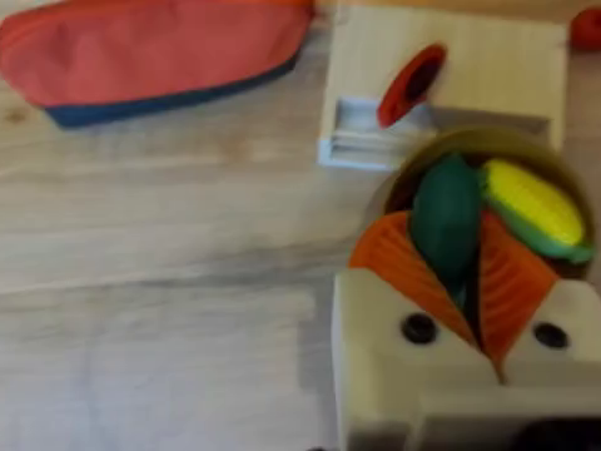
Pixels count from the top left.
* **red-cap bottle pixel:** Not in the image.
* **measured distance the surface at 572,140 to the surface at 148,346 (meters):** 0.424
